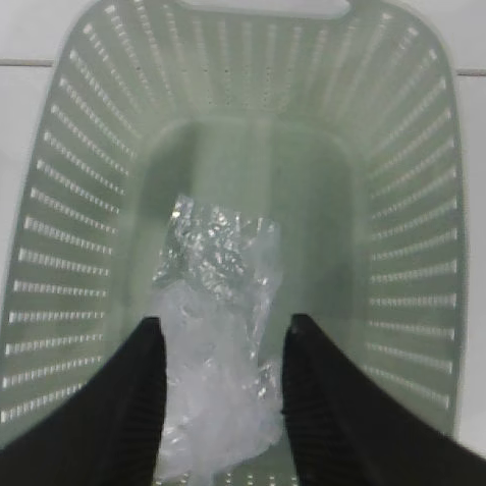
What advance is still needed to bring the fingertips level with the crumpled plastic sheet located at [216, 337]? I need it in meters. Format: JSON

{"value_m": 0.108}

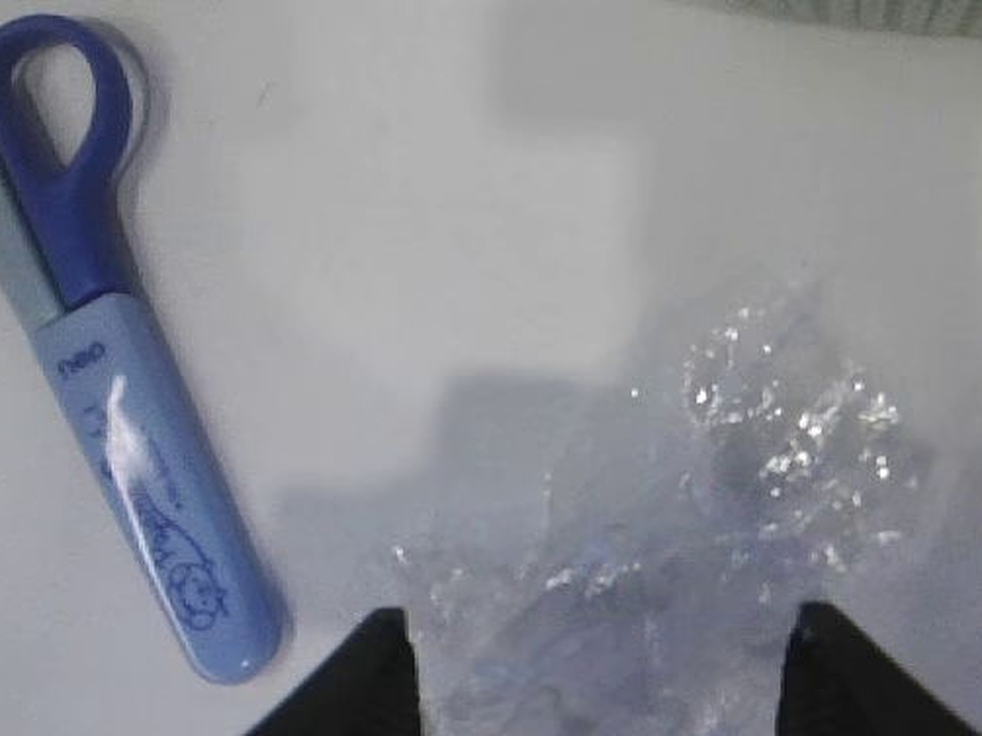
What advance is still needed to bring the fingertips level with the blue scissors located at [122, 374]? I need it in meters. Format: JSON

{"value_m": 0.054}

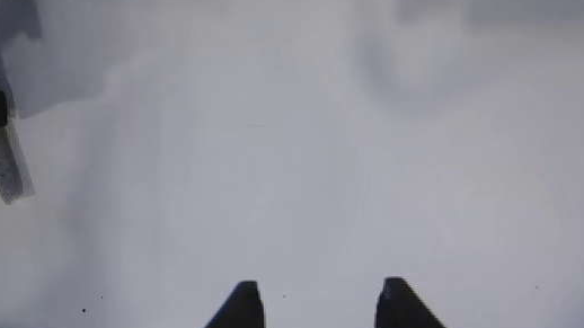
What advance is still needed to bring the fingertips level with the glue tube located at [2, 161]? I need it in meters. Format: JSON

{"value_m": 0.229}

